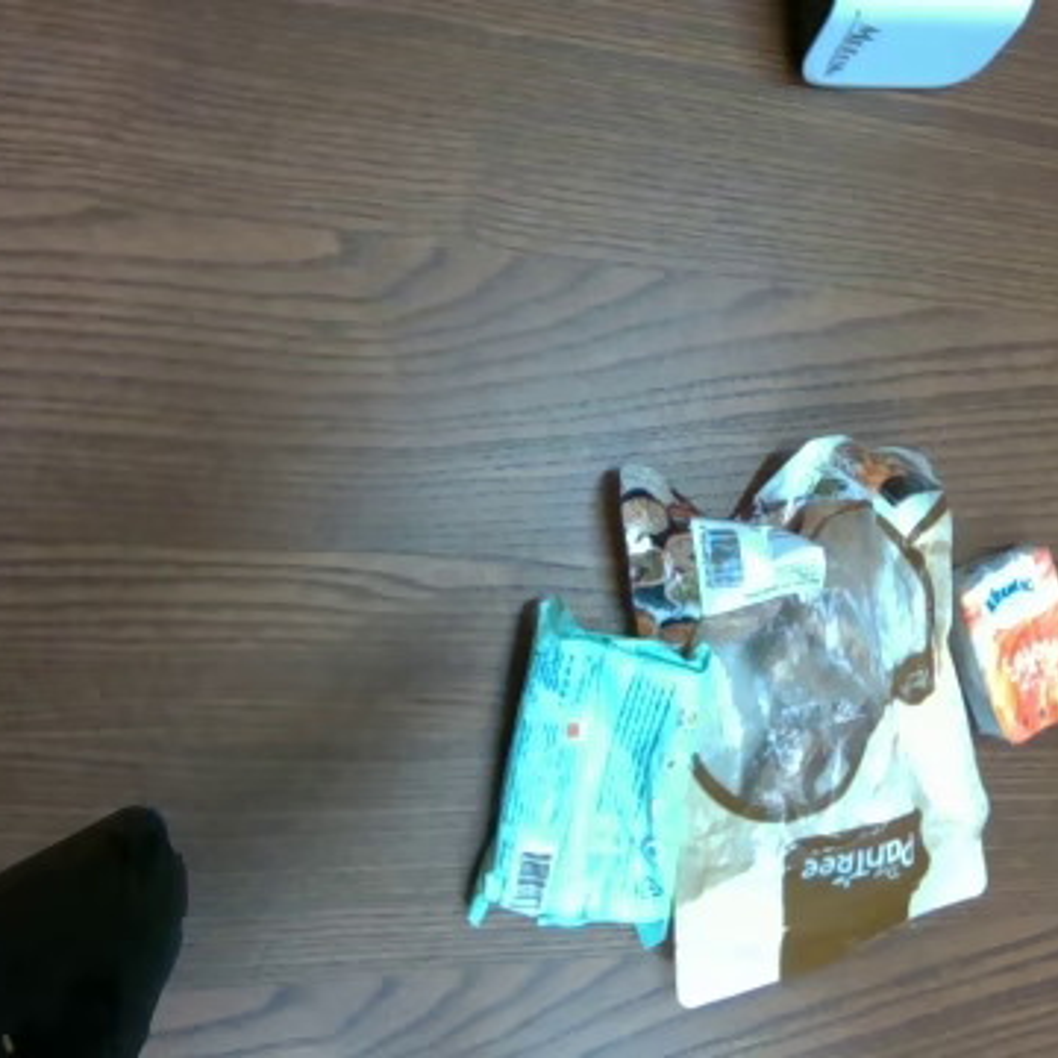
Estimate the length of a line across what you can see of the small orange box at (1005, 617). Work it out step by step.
Actual size ≈ 8.0 cm
Opposite edges: (986, 558), (1043, 728)
Apparent size = √((1043 - 986)² + (728 - 558)²) = 179 px
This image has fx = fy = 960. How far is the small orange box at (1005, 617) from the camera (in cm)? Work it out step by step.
Depth = focal length · actual size / apparent size = 960 · 8.0 / 179 = 42.9 cm
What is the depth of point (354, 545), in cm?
36.2
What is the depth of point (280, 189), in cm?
35.6
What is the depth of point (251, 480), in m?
0.35
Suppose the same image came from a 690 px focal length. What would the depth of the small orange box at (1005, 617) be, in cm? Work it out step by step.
Depth = focal length · actual size / apparent size = 690 · 8.0 / 179 = 30.8 cm
